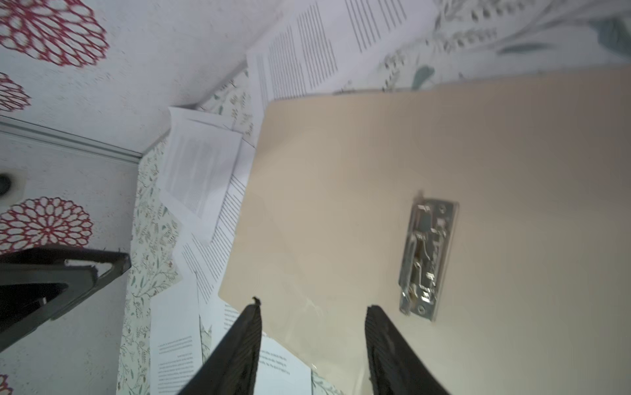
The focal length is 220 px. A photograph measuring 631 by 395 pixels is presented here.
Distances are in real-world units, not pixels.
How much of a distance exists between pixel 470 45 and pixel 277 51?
294 mm

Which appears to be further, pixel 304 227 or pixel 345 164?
pixel 304 227

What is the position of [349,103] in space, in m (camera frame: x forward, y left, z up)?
(0.285, -0.046, 0.107)

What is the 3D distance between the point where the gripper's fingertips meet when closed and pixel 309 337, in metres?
0.204

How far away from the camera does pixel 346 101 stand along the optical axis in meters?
0.288

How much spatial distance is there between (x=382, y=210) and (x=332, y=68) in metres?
0.201

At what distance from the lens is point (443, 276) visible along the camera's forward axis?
19.6 cm

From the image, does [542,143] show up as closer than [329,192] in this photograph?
Yes

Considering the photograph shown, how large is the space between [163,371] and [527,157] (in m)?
0.659

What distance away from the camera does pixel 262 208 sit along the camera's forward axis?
34.9cm

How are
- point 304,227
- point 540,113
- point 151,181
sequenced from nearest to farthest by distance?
point 540,113
point 304,227
point 151,181

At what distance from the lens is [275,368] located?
0.287m

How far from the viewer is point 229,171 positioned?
16.42 inches

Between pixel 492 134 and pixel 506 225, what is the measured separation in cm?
7.4

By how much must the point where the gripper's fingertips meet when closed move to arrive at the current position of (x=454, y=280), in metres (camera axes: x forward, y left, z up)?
(0.097, -0.123, -0.021)

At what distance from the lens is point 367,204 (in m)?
0.247

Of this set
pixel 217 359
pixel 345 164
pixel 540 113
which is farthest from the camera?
pixel 345 164

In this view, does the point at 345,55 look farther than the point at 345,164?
Yes

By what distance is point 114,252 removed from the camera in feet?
0.724

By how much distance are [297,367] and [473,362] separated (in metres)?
0.188

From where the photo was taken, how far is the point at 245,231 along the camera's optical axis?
36.2cm

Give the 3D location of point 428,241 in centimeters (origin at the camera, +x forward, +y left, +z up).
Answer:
(20.7, -10.7, -4.3)

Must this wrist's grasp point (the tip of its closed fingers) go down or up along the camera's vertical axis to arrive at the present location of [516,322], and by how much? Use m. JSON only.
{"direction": "down", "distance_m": 0.040}

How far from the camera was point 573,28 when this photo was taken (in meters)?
0.174

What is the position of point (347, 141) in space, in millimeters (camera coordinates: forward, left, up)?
(276, -43, 59)

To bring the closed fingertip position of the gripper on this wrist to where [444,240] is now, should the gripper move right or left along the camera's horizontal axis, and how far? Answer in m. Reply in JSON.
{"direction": "right", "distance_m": 0.119}

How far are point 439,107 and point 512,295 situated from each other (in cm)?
16.4
